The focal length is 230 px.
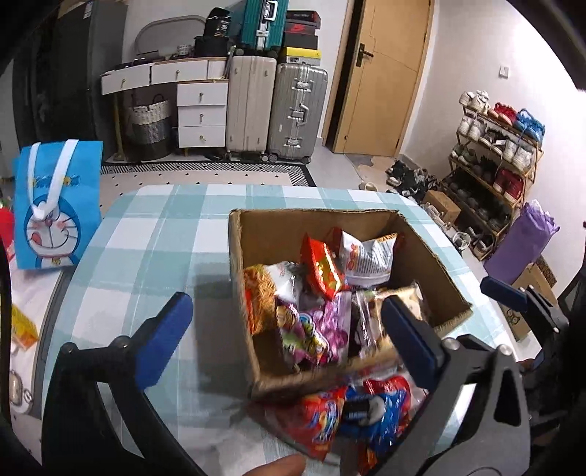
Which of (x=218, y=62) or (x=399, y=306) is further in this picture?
(x=218, y=62)

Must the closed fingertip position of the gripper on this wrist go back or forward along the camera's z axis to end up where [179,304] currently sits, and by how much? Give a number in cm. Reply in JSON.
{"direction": "back", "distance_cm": 3.4}

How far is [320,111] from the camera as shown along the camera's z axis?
155.8 centimetres

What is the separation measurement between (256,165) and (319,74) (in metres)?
0.865

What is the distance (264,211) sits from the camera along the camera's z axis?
0.850ft

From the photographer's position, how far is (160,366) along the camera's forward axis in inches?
2.72

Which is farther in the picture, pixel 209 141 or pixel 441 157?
pixel 441 157

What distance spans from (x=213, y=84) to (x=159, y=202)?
4.540 feet

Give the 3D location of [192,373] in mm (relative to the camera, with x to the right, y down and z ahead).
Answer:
(-110, 169, 208)

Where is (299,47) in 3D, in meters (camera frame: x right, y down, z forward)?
(0.104, -1.430, 1.343)

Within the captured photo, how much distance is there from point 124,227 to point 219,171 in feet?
4.170

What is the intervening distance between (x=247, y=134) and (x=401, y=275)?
5.385 ft

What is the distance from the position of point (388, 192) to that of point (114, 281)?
1865 millimetres

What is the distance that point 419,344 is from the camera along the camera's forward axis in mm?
71

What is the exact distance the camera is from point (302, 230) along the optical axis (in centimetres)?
28.3

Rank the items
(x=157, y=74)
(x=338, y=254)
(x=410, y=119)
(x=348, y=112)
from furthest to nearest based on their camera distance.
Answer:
(x=410, y=119)
(x=348, y=112)
(x=157, y=74)
(x=338, y=254)

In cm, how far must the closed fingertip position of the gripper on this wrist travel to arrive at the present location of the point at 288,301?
9.0

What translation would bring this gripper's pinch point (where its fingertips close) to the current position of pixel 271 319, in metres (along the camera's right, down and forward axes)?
(-0.014, 0.057, 0.085)

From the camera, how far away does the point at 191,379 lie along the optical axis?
0.664 ft

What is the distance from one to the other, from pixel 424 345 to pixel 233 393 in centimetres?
22.4

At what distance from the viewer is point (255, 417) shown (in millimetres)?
181

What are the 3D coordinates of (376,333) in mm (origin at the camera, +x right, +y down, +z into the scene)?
(88, 101, 190)

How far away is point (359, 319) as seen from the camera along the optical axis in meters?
0.212

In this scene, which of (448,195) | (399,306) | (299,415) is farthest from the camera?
(448,195)

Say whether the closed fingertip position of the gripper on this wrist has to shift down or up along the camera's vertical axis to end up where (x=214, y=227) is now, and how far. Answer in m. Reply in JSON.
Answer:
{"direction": "up", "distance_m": 0.038}

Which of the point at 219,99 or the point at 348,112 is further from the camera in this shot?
the point at 348,112

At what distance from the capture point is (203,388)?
0.197 metres
